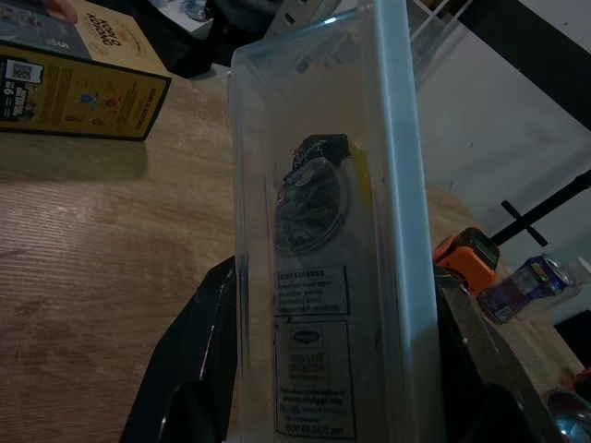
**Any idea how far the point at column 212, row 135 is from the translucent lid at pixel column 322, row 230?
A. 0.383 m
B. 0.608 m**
A. 0.383 m

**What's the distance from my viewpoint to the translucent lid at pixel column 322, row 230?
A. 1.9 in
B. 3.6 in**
B. 3.6 in

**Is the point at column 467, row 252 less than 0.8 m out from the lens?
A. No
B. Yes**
B. Yes

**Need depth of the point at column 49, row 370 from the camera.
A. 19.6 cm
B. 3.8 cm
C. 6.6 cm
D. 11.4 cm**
A. 19.6 cm

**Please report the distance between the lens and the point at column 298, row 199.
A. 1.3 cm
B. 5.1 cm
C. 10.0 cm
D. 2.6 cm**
C. 10.0 cm

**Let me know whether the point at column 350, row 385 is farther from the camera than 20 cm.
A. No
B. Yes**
A. No

